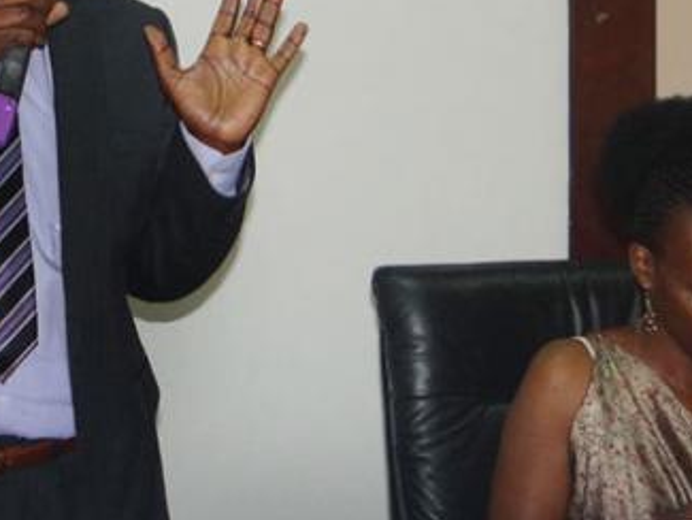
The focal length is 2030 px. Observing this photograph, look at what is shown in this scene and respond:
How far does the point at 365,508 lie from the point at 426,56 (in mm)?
787

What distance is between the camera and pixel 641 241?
2.54 meters

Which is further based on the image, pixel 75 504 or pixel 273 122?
pixel 273 122

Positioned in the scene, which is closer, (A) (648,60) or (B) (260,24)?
(B) (260,24)

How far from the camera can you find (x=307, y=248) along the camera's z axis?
3.44 metres

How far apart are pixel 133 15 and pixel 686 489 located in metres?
0.89

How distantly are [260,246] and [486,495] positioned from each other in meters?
0.91

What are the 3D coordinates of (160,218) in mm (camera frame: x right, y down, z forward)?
(-217, -49, 2407)

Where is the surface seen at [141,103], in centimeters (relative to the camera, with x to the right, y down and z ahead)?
(-24, -19, 243)

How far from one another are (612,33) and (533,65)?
0.51 feet

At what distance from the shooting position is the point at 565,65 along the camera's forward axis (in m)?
3.54

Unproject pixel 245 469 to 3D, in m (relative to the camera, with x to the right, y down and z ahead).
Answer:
(-0.17, 0.35, 3.44)

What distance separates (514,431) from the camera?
2473 millimetres

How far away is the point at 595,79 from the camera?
3544 millimetres

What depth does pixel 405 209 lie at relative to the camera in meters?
3.48

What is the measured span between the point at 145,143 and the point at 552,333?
24.8 inches

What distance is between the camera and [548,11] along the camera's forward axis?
139 inches

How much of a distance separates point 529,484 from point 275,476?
108cm

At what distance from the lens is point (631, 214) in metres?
2.78

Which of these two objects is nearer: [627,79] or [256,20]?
[256,20]

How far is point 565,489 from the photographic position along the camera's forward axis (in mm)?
2453
